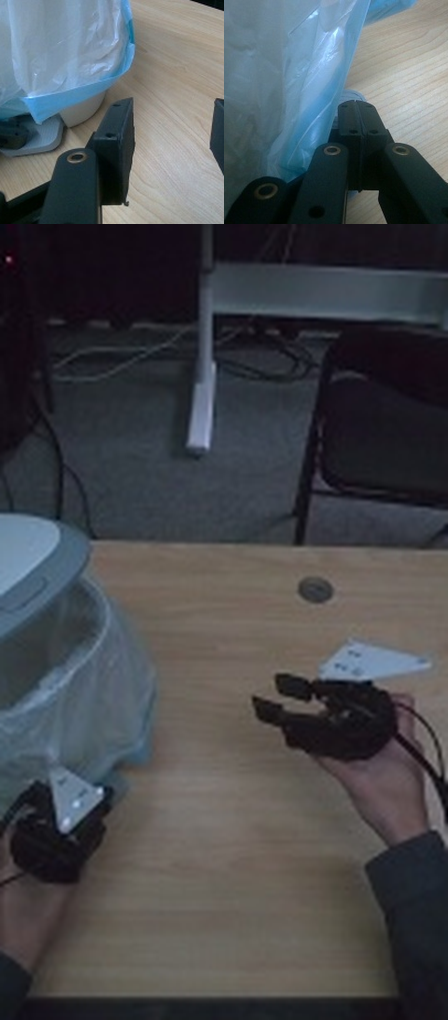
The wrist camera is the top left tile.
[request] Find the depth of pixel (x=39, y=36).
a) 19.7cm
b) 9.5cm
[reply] a
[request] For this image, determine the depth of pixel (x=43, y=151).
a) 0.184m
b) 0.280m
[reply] b
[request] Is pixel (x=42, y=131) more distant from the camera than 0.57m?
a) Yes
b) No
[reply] b
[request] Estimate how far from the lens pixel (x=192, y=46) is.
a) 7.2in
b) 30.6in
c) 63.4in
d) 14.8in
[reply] d
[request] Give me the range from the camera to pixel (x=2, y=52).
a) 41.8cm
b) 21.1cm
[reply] b
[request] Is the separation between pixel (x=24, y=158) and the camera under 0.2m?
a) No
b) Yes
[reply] a
